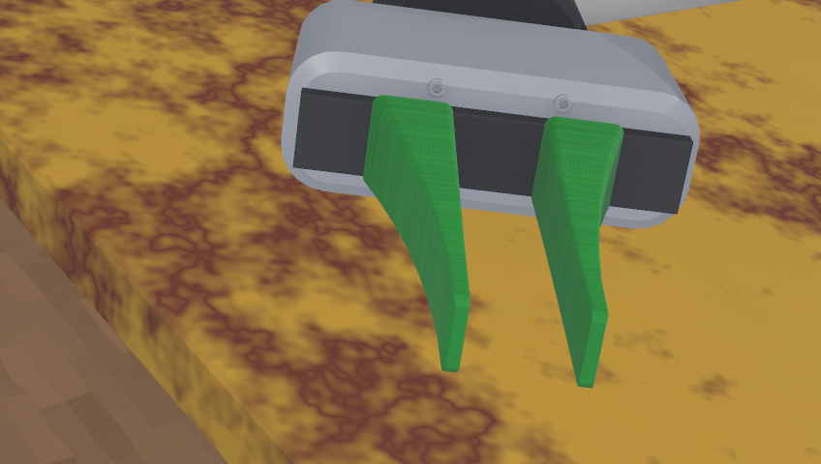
Could you tell me how far apart the surface at (530,226) and the surface at (626,129) really are? No need to be exact. It's about 23 centimeters.
Measure the straight-line distance from the surface at (534,175) to the surface at (343,202). No need to be exact. I'd say 22 centimeters.
Let me know the depth of the surface at (534,175). No need to be exact. Its depth is about 39 centimeters.
The surface at (148,379) is how far from the surface at (462,187)? No need to be exact. The distance is about 146 centimeters.
quick check: the surface at (343,202) or the surface at (626,129) closer to cam? The surface at (626,129) sits closer.
How much farther off is the surface at (530,226) than the surface at (415,104)? No need to be exact. It's 24 centimeters farther away.
